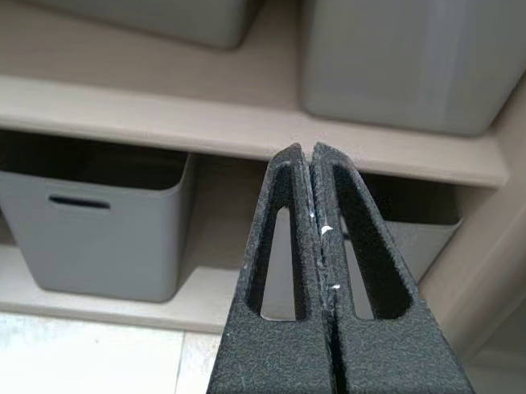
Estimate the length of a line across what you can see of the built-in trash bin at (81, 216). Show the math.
True size ~ 24.5 cm
Edges: (0, 207), (185, 228)
Size in pixels = sqrt((185 - 0)**2 + (228 - 207)**2) = 186 px
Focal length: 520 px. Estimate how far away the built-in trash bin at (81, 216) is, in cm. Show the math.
Depth = focal length * true size / size in pixels = 520 * 24.5 / 186 = 68.5 cm
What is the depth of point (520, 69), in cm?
54.0
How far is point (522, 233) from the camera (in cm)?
58.2
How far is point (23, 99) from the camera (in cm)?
57.2
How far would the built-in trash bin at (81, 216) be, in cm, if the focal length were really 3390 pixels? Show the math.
Depth = focal length * true size / size in pixels = 3390 * 24.5 / 186 = 446.5 cm
